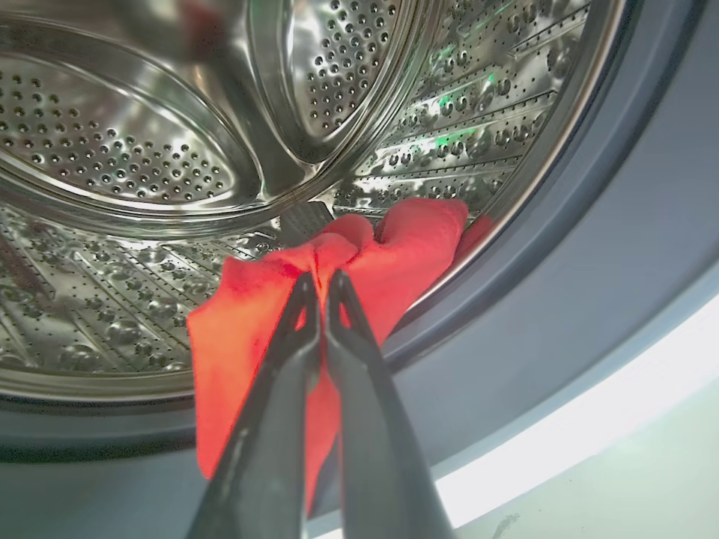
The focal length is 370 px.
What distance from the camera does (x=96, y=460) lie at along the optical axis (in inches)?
5.73

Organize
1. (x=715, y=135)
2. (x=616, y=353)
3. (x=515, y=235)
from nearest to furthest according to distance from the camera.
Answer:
(x=715, y=135) → (x=616, y=353) → (x=515, y=235)

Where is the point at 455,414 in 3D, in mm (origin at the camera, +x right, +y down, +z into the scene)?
(50, 75, 196)

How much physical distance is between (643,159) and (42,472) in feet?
0.90

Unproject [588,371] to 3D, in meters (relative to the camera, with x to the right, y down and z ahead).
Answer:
(0.103, 0.046, 0.173)

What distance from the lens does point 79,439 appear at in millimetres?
146

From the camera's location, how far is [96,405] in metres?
0.16

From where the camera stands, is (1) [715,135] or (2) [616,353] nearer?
(1) [715,135]

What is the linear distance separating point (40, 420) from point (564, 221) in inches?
10.32

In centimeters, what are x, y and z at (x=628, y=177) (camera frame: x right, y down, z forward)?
(12.1, -4.1, 17.0)

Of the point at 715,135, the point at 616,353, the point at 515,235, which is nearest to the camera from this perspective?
the point at 715,135

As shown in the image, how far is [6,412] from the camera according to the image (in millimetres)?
131

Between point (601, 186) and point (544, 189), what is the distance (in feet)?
0.12

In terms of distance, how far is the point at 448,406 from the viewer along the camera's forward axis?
20.1cm

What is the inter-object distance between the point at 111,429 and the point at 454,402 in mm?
169

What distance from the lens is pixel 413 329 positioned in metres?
0.24

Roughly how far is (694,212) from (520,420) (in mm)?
113

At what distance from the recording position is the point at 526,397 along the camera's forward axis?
184 millimetres

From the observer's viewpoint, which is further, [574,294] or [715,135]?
[574,294]

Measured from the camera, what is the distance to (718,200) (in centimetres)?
13.5

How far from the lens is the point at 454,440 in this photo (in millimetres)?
187

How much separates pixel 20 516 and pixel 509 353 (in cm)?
21.7
